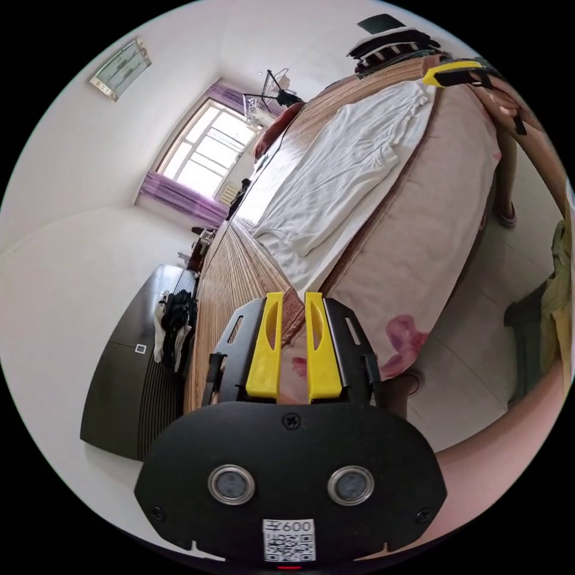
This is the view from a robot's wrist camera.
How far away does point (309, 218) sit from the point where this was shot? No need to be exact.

Estimated at 30 cm.

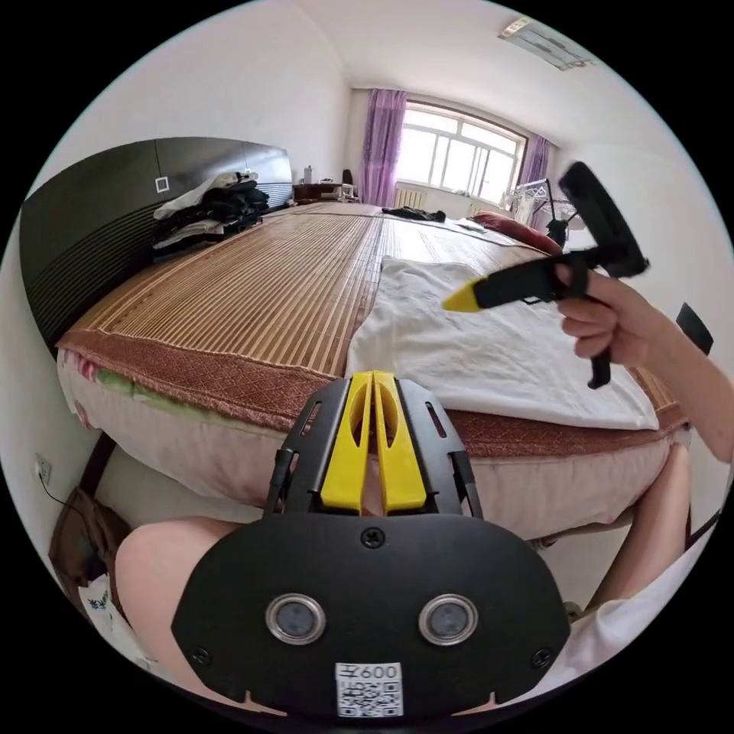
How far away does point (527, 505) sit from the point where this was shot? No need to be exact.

Estimated at 17 cm.

